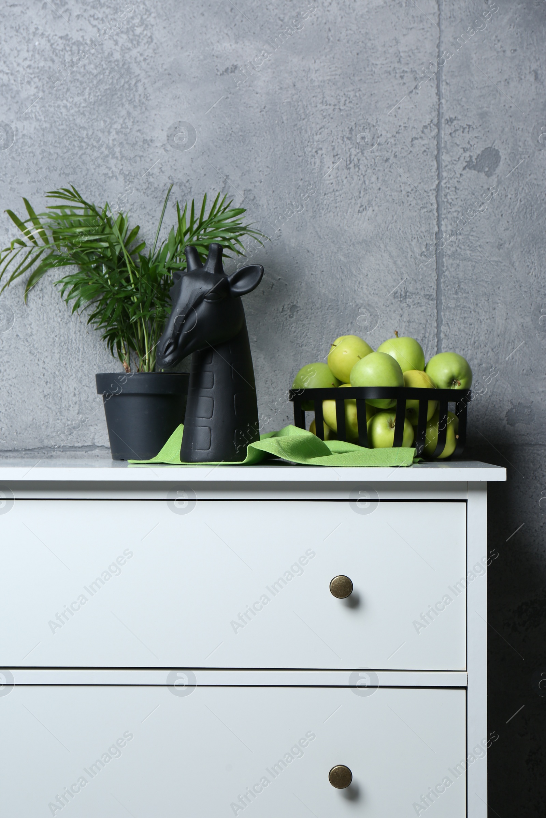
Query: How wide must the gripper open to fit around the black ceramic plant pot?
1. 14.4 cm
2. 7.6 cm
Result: 1
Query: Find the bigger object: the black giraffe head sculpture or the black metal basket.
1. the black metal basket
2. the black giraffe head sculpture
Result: 2
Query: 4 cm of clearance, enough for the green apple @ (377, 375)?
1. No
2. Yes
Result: 1
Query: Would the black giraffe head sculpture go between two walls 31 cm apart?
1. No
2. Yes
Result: 2
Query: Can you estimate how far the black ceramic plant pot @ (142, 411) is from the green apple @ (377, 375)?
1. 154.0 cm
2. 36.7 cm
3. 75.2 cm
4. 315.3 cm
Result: 2
